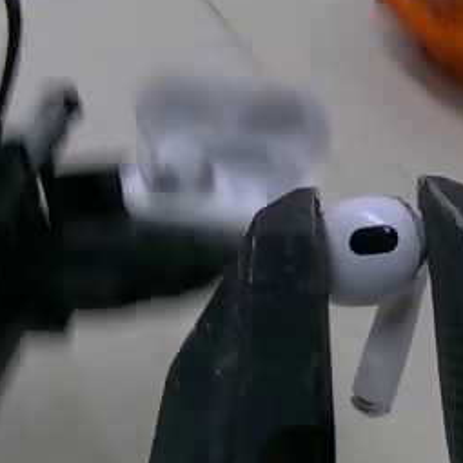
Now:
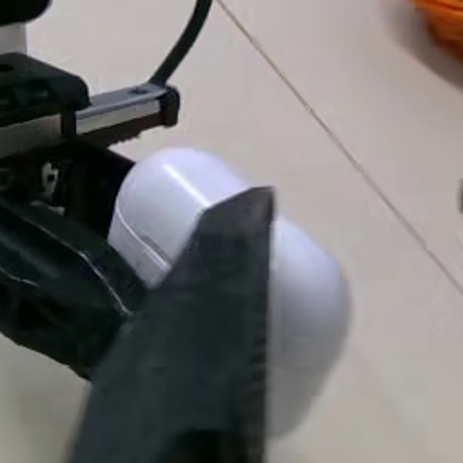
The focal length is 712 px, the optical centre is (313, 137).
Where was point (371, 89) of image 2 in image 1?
[365, 110]
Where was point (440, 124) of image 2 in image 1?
[430, 144]
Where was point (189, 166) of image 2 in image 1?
moved
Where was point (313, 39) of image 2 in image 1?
[311, 57]
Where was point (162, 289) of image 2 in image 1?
on the gripper
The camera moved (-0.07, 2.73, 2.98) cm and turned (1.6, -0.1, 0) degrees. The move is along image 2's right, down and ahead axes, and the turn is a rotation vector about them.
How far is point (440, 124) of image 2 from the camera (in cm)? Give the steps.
Match in image 1: (430, 144)
Lens distortion: small
Corrected for the turn = (430, 144) rotated by (-1.6, 0.1, 0) degrees = (431, 164)
Shift in y = 164 - 124 = 40 px
Pixels from centre = 164 - 137 = 27 px
Depth = (focal length * move down - pixels from centre * move ahead) / shift = (712 * 2.73 - 27 * 2.98) / 40 = (1943.76 - 80.46) / 40 = 1863.3 / 40 = 46.6 cm
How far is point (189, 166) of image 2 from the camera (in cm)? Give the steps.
Match in image 1: it moved, so can't triangulate
Depth by eye ≈ 12.5 cm
